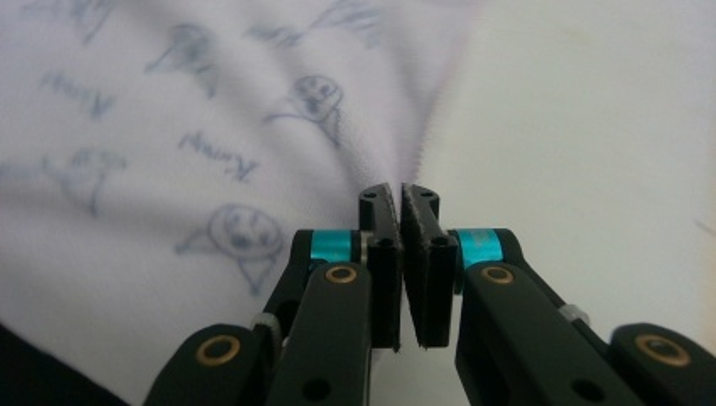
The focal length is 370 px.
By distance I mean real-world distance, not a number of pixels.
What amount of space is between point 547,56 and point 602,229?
0.08m

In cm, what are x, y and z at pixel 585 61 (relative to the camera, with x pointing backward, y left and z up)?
(-16.6, -10.4, 6.4)

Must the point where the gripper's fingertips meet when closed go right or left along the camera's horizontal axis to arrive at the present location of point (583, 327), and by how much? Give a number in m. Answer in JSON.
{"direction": "right", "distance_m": 0.028}

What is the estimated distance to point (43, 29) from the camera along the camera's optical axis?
0.440 feet

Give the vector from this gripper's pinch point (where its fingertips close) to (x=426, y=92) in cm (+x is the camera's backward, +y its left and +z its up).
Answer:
(-2.9, -1.8, 4.9)

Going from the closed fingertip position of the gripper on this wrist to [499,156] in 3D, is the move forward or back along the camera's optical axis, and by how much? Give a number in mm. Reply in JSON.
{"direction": "forward", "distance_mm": 27}

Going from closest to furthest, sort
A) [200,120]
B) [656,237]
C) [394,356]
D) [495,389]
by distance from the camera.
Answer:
[495,389], [394,356], [200,120], [656,237]

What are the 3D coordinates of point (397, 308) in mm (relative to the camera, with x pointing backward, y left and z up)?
(-78, -9, -23)

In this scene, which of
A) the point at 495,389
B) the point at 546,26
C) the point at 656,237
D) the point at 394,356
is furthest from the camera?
the point at 546,26

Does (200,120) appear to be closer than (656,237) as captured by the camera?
Yes

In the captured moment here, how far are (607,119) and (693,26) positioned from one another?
0.09 metres

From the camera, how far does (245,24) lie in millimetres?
139

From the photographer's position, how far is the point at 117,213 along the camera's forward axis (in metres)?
0.10

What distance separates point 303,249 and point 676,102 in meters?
0.18

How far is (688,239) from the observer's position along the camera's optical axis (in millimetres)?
133

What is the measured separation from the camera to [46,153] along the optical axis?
0.10m

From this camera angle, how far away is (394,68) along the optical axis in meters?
0.14

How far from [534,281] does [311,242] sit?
0.153ft

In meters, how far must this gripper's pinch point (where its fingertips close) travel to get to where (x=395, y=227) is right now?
0.03

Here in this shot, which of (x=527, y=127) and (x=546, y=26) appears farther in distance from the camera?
(x=546, y=26)

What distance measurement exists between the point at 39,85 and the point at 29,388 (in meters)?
0.09

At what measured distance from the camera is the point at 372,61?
0.14 m

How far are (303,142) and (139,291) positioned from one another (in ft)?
0.19

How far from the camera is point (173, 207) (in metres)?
0.10

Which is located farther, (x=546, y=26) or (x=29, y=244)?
(x=546, y=26)

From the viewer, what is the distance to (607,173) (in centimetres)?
14.1

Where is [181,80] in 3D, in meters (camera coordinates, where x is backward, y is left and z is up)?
(-0.118, 0.057, 0.039)
